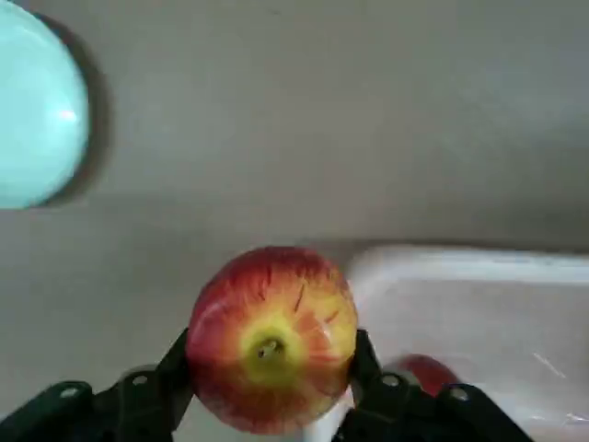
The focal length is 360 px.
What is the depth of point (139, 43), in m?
0.35
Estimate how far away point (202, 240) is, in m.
0.38
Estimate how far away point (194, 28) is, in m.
0.34
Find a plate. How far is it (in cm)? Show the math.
Pixel: (43, 94)
Endpoints: (44, 25), (44, 200)
Size in pixels = 200 - 25 = 175 px
Real size ≈ 16.8 cm
Distance from the camera = focal length * real size / size in pixels = 360 * 16.8 / 175 = 34.6 cm
